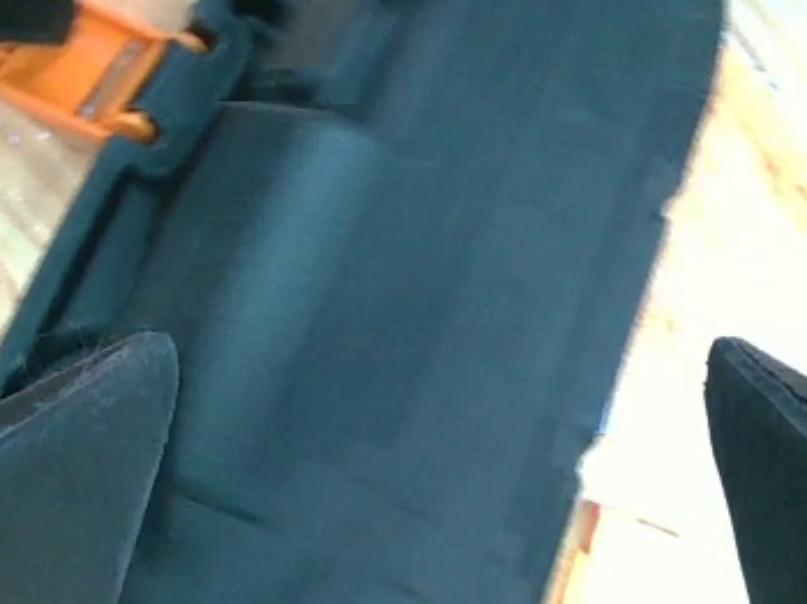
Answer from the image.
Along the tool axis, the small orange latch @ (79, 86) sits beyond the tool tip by 11.3cm.
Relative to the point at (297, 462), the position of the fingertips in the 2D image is higher.
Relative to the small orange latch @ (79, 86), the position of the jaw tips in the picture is lower.
